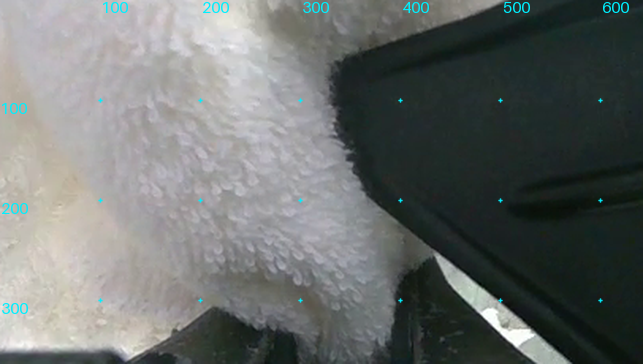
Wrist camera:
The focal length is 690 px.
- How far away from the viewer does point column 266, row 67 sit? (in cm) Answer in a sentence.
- Point column 266, row 67 sits about 9.2 centimetres away.
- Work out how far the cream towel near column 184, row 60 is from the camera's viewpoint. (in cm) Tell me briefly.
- About 9.0 centimetres.
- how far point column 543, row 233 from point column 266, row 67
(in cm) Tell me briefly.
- Approximately 4.2 centimetres.
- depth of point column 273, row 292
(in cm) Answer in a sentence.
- Its depth is about 9.5 centimetres.
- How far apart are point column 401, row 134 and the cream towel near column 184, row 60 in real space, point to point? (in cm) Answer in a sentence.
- I get 3.0 centimetres.
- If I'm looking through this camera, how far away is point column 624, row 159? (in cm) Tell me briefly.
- About 7.4 centimetres.
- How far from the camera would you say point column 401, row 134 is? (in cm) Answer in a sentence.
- I'd say 9.1 centimetres.
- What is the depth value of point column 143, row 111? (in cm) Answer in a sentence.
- That's 9.3 centimetres.
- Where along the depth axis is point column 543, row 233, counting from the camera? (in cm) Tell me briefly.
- Somewhere near 8.2 centimetres.
